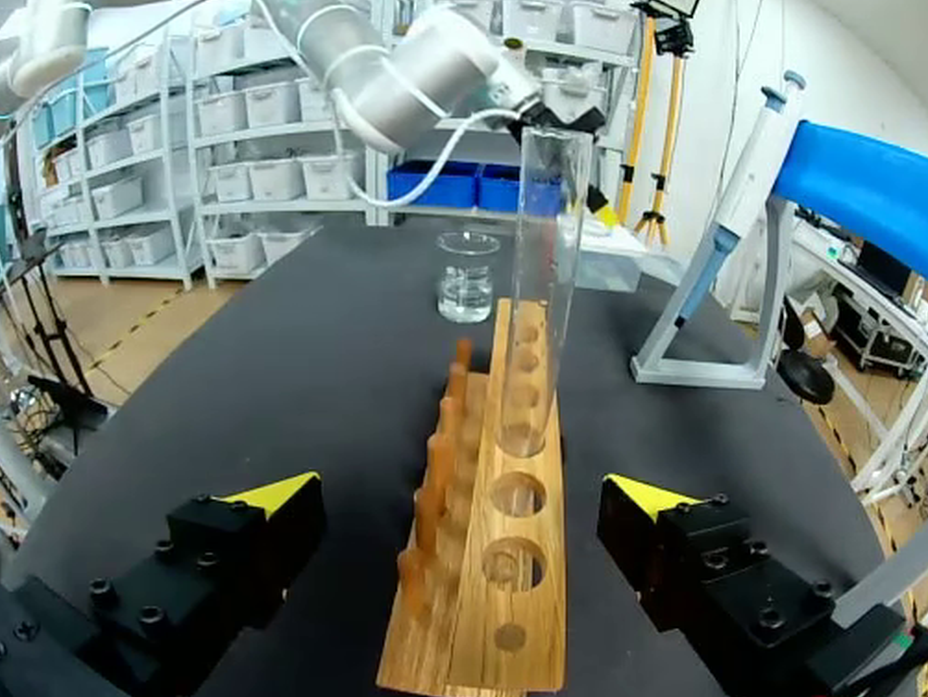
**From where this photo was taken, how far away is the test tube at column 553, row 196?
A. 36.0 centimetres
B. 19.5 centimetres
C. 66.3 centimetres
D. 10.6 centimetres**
D

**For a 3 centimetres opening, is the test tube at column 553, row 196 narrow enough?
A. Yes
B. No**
A

